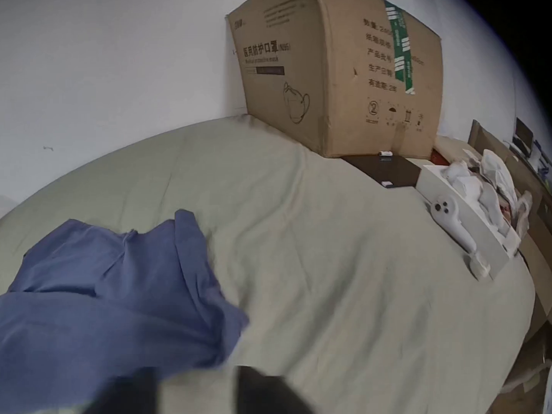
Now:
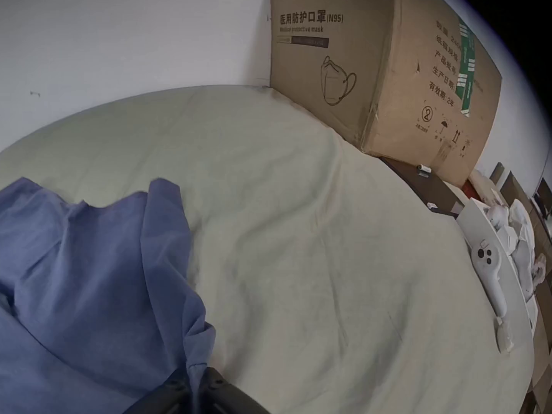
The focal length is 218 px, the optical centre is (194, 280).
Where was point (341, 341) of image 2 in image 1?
[307, 281]
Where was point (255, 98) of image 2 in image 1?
[236, 130]
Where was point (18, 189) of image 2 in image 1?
[70, 228]
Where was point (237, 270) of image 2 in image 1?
[237, 254]
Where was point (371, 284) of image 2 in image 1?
[327, 247]
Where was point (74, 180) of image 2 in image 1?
[114, 218]
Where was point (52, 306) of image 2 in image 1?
[126, 293]
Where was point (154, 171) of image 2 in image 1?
[174, 205]
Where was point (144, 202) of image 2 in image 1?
[173, 226]
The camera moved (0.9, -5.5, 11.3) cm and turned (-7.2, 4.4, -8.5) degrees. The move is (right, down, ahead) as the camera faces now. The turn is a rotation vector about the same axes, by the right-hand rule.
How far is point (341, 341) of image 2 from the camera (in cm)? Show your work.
In image 1: (307, 281)
Lens distortion: too large to triangulate
Estimated depth ~ 13.3 cm
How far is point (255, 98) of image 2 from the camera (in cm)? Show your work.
In image 1: (236, 130)
Lens distortion: too large to triangulate
Estimated depth ~ 44.8 cm
